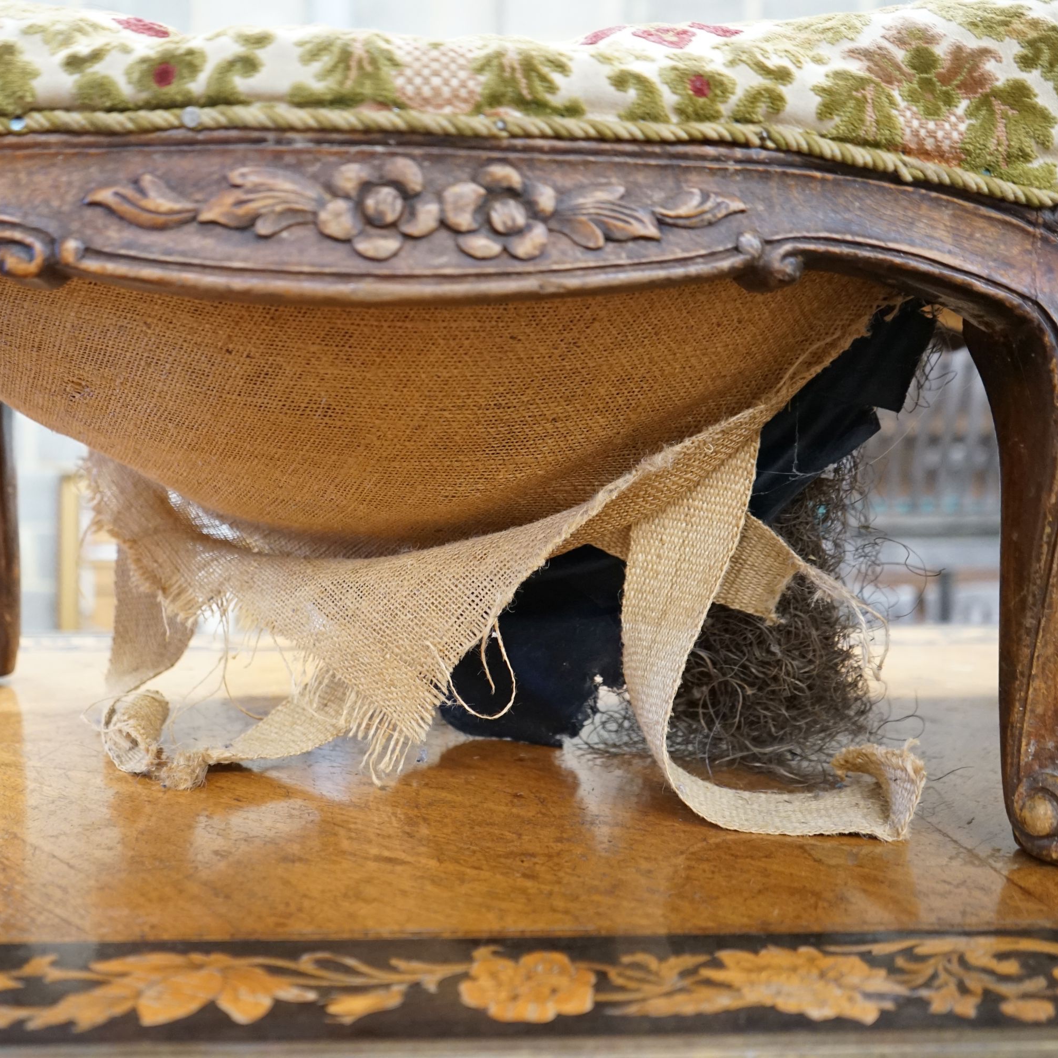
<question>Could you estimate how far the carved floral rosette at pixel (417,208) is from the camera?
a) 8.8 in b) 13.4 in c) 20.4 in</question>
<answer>c) 20.4 in</answer>
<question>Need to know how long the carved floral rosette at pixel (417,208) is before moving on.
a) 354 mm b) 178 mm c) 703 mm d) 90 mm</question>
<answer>b) 178 mm</answer>
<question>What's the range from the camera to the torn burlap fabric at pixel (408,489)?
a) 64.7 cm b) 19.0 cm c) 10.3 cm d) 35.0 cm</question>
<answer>a) 64.7 cm</answer>
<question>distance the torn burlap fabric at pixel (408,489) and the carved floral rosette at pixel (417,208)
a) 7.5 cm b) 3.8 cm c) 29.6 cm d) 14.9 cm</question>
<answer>d) 14.9 cm</answer>
